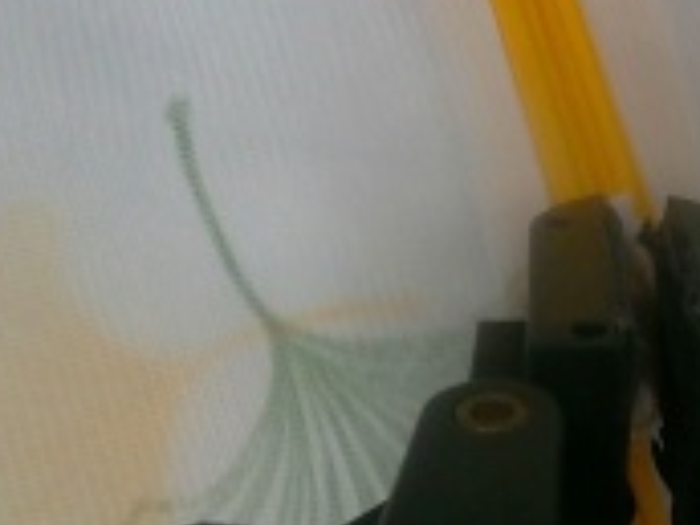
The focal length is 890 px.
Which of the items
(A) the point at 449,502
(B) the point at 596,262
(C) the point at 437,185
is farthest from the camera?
(C) the point at 437,185

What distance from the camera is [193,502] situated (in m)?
0.116

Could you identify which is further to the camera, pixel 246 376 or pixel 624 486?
pixel 246 376

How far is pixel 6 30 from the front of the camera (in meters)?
0.125

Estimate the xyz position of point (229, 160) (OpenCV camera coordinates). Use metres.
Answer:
(-0.015, -0.013, 0.120)

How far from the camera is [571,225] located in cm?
9.0

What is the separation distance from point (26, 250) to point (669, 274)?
80 mm

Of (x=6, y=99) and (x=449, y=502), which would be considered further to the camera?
(x=6, y=99)

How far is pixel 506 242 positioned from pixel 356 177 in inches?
1.12

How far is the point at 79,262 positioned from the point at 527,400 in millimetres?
69

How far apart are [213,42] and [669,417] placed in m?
0.076

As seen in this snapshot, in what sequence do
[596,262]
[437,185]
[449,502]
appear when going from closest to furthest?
[449,502]
[596,262]
[437,185]

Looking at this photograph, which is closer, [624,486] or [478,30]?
[624,486]

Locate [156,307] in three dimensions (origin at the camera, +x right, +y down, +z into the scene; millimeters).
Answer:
(-23, 6, 119)

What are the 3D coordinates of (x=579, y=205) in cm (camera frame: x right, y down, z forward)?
(2.5, -0.6, 9.5)

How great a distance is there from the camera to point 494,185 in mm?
97

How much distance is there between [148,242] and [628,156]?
0.201 ft

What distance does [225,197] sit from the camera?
11.9 cm

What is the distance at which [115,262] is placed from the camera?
0.120m

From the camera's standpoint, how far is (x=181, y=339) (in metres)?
0.118

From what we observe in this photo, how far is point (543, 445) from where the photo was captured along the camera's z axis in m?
0.067

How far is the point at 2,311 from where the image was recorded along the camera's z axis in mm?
121

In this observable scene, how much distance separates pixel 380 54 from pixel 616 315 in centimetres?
5.8
